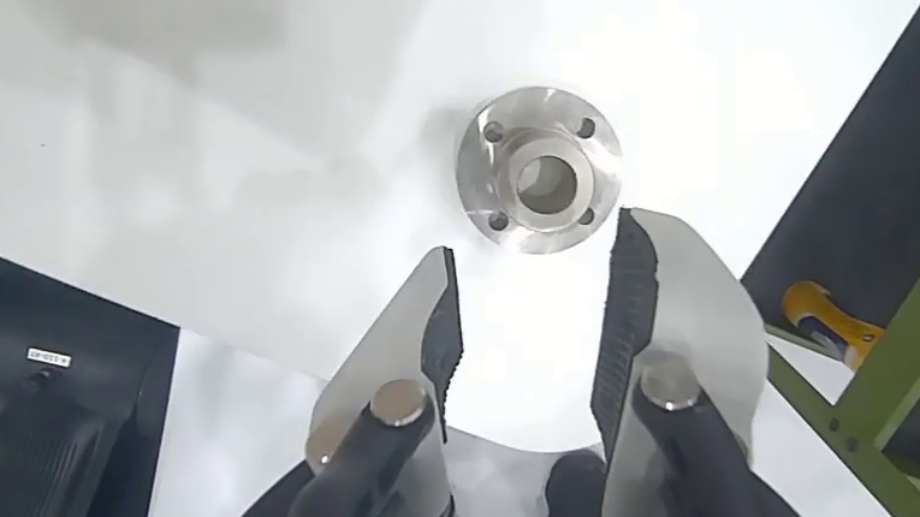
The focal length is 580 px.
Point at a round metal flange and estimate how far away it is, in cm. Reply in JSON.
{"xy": [539, 162], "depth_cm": 18.9}
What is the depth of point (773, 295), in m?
0.797
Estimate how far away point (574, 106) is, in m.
0.189
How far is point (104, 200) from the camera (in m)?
0.189
